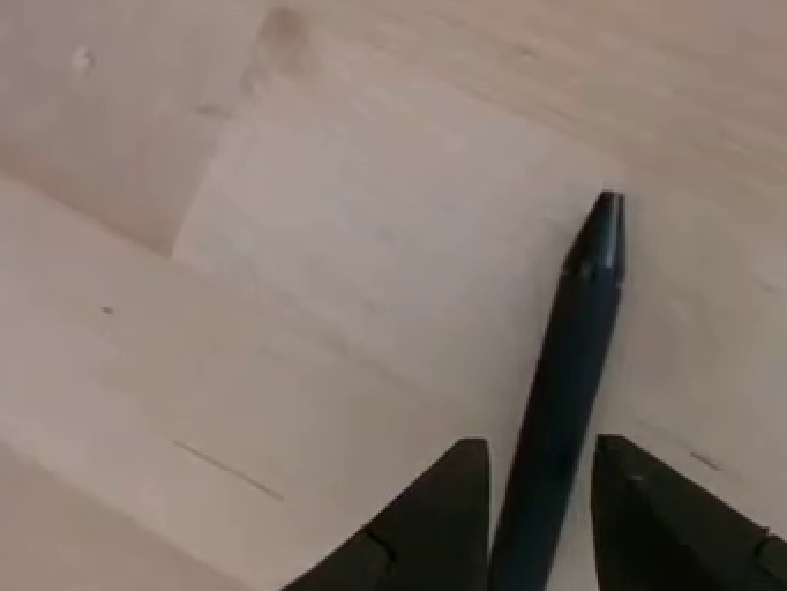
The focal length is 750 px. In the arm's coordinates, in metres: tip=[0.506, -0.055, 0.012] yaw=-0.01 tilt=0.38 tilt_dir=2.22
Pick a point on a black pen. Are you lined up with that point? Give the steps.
Black pen: pixel (573, 333)
Where the gripper would land: (554, 456)
Gap right in the picture ≈ 0.003 m
Gap up in the picture ≈ 0.019 m
Picture right, in the arm's axes = (cos(yaw), sin(yaw)) = (cos(-0.01), sin(-0.01)) = (1.000, -0.010)
Picture up, in the arm's axes = (-sin(yaw), cos(yaw)) = (0.010, 1.000)
Move = gap right · picture right + gap up · picture up = 0.003 · (1.000, -0.010) + 0.019 · (0.010, 1.000) = (0.003, 0.019) m
Goal = tip + move = (0.506, -0.055) + (0.003, 0.019) = (0.509, -0.036) m
Length of the move = √(0.003² + 0.019²) = 0.019 m
Lined up (within 0.02 m)? 0.019 < 0.02, so yes
